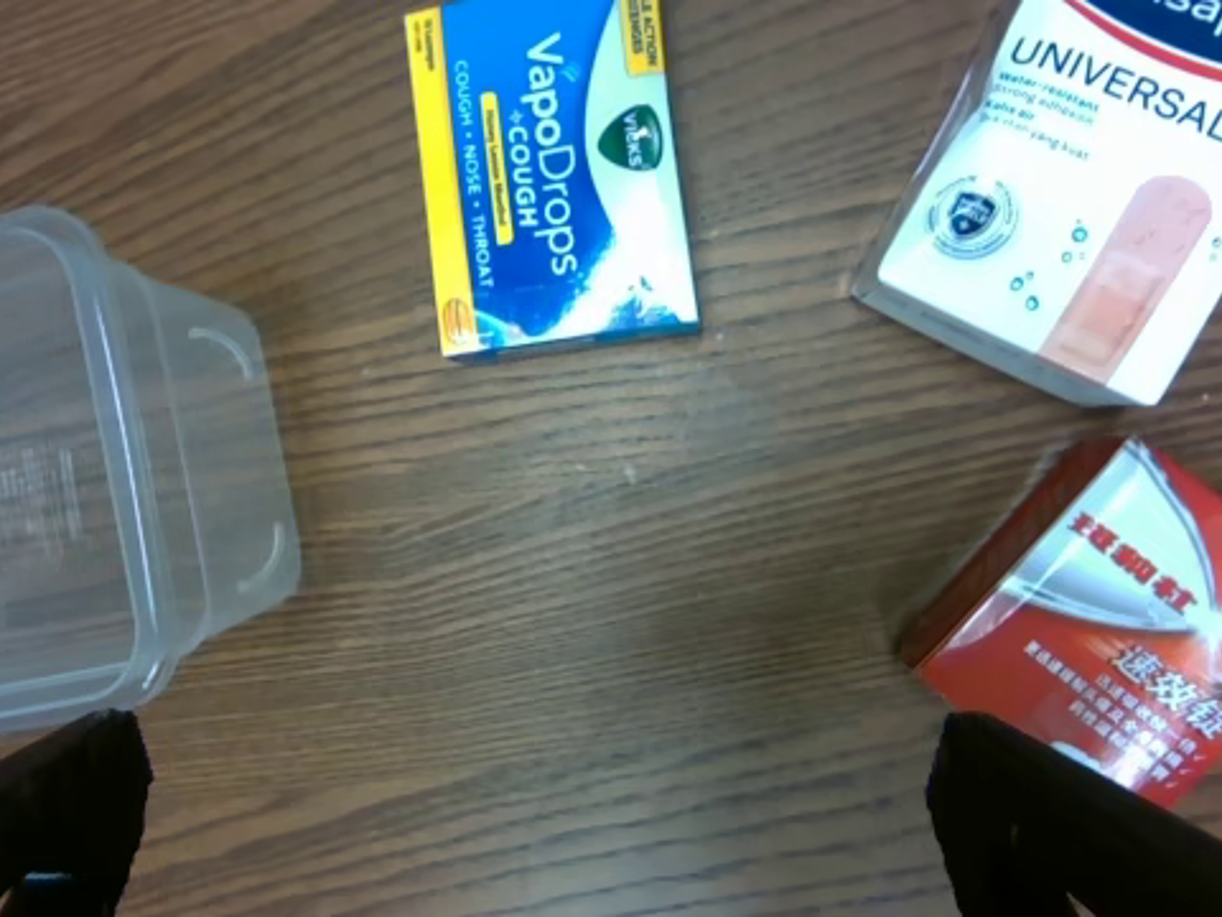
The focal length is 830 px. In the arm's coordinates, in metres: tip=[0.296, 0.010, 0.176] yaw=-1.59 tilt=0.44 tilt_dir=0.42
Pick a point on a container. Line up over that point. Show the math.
Container: pixel (1, 408)
Where the gripper would land: (639, 545)
Offset right in the picture ≈ -0.256 m
Offset up in the picture ≈ 0.045 m
Picture right, in the arm's axes = (cos(yaw), sin(yaw)) = (cos(-1.59), sin(-1.59)) = (-0.019, -1.000)
Picture up, in the arm's axes = (-sin(yaw), cos(yaw)) = (1.000, -0.019)
Move = offset right * picture right + offset up * picture up = -0.256 * (-0.019, -1.000) + 0.045 * (1.000, -0.019) = (0.050, 0.255) m
New position = tip + move = (0.296, 0.010) + (0.050, 0.255) = (0.346, 0.265) m
Distance to move = sqrt(0.050^2 + 0.255^2) = 0.260 m
Lined up to begin with (within 0.02 m)? 0.260 >= 0.02, so no
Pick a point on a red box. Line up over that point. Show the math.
Red box: pixel (1131, 622)
Where the gripper would land: (639, 545)
Offset right in the picture ≈ 0.131 m
Offset up in the picture ≈ -0.011 m
Picture right, in the arm's axes = (cos(yaw), sin(yaw)) = (cos(-1.59), sin(-1.59)) = (-0.019, -1.000)
Picture up, in the arm's axes = (-sin(yaw), cos(yaw)) = (1.000, -0.019)
Move = offset right * picture right + offset up * picture up = 0.131 * (-0.019, -1.000) + (-0.011) * (1.000, -0.019) = (-0.013, -0.131) m
New position = tip + move = (0.296, 0.010) + (-0.013, -0.131) = (0.283, -0.121) m
Distance to move = sqrt((-0.013)^2 + (-0.131)^2) = 0.132 m
Lined up to begin with (within 0.02 m)? 0.132 >= 0.02, so no
